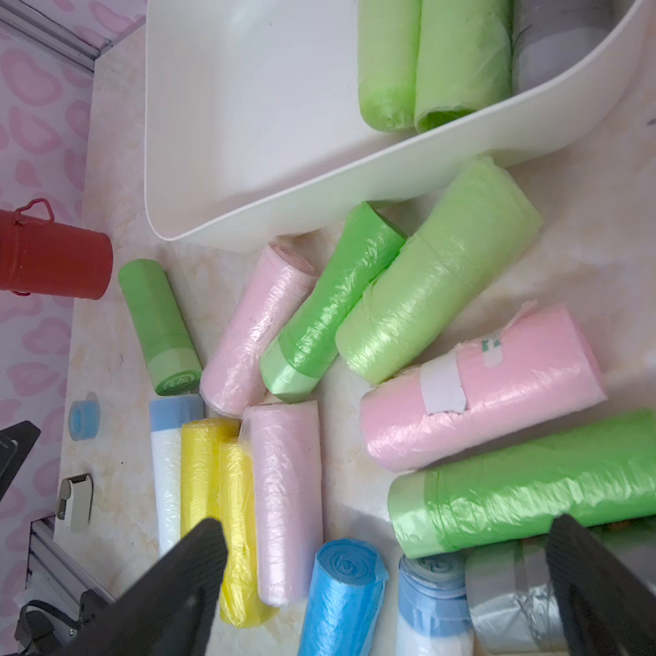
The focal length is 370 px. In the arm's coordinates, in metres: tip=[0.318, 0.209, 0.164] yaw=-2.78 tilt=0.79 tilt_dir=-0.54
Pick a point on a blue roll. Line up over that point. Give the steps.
Blue roll: at (349, 577)
Spot straight below the gripper: (499, 459)
Gap right in the image ≈ -0.103 m
Gap up in the image ≈ -0.083 m
Image right, in the arm's axes = (cos(yaw), sin(yaw)) = (cos(-2.78), sin(-2.78)) = (-0.935, -0.354)
Image up, in the arm's axes = (-sin(yaw), cos(yaw)) = (0.354, -0.935)
Move = gap right × image right + gap up × image up = -0.103 × (-0.935, -0.354) + (-0.083) × (0.354, -0.935) = (0.067, 0.114) m
Target = tip + move = (0.318, 0.209) + (0.067, 0.114) = (0.385, 0.323) m
Length of the move = √(0.067² + 0.114²) = 0.132 m
Lined up before moving (within 0.02 m)? 0.132 ≥ 0.02, so no
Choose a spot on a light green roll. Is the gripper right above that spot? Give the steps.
Light green roll: at (466, 28)
Spot straight below the gripper: (499, 459)
Gap right in the image ≈ -0.002 m
Gap up in the image ≈ 0.212 m
Image right, in the arm's axes = (cos(yaw), sin(yaw)) = (cos(-2.78), sin(-2.78)) = (-0.935, -0.354)
Image up, in the arm's axes = (-sin(yaw), cos(yaw)) = (0.354, -0.935)
Move = gap right × image right + gap up × image up = -0.002 × (-0.935, -0.354) + 0.212 × (0.354, -0.935) = (0.077, -0.198) m
Target = tip + move = (0.318, 0.209) + (0.077, -0.198) = (0.395, 0.011) m
Length of the move = √(0.077² + (-0.198)²) = 0.212 m
Lined up (within 0.02 m)? 0.212 ≥ 0.02, so no
